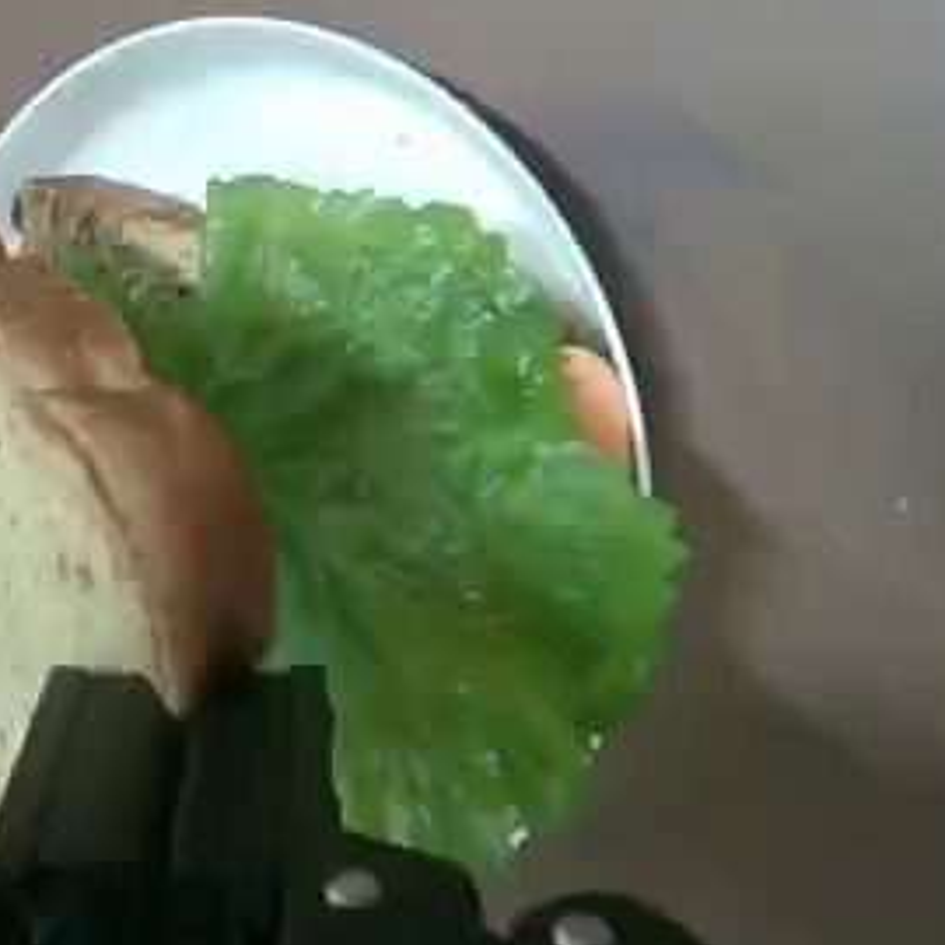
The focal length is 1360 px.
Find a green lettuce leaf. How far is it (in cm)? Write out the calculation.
Position in the image: (477, 565)
Edge pixels: (261, 179), (576, 800)
Apparent span = √((576 − 261)² + (800 − 179)²) = 696 px
True span ≈ 11.9 cm
Distance from the camera = focal length × true span ÷ apparent span = 1360 × 11.9 ÷ 696 = 23.3 cm
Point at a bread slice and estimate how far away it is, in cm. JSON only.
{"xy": [78, 512], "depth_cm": 15.0}
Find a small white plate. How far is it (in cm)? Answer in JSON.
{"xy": [180, 106], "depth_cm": 29.2}
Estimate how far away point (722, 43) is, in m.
0.234
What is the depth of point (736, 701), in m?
0.242
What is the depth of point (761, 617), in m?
0.238
